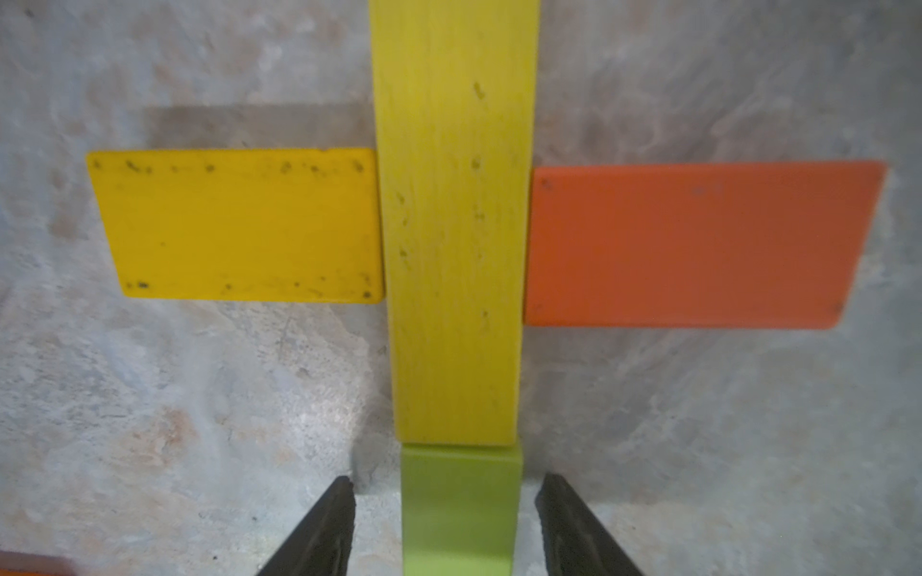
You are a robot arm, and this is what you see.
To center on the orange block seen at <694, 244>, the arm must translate right.
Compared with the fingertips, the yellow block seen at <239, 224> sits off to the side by 4.4 cm left.
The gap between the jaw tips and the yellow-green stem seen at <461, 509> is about 1.7 cm.
